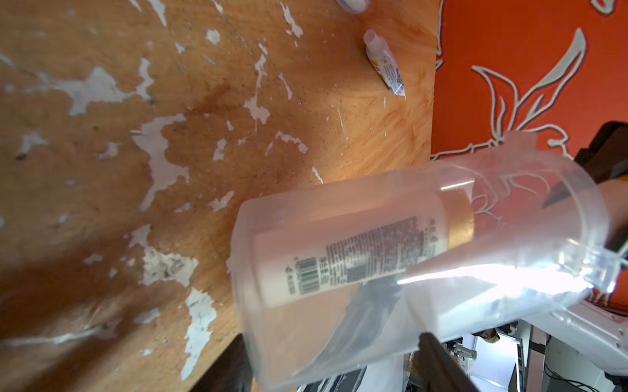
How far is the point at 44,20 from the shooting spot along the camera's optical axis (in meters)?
0.07

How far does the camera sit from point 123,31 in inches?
3.45

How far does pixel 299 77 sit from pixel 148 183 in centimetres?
10.2

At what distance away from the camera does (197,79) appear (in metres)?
0.11

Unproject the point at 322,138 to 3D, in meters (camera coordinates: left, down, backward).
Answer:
(-0.007, -0.040, -0.189)

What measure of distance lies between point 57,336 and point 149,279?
0.03 meters

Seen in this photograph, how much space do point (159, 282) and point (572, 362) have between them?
837mm

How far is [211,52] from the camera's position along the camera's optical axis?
0.11 meters

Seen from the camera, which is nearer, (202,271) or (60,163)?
(60,163)

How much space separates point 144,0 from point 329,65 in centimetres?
11.9

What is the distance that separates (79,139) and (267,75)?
3.31 inches

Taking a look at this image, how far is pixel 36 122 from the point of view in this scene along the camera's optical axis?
75mm

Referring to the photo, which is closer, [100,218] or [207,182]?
[100,218]

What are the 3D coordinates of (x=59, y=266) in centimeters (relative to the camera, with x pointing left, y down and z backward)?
(7.4, 2.0, -8.2)

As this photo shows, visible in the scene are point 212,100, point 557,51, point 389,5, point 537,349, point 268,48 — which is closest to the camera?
point 212,100

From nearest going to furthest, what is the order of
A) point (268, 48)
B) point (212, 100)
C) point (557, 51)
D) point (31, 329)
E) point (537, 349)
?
point (31, 329) → point (212, 100) → point (268, 48) → point (557, 51) → point (537, 349)

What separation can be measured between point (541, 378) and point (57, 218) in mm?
864

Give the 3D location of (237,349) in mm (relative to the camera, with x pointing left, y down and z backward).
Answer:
(25, 47, -86)

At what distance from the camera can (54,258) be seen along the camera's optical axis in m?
0.08

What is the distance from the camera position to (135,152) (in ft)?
0.31

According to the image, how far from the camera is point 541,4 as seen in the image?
432 mm

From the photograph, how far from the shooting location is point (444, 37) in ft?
1.75
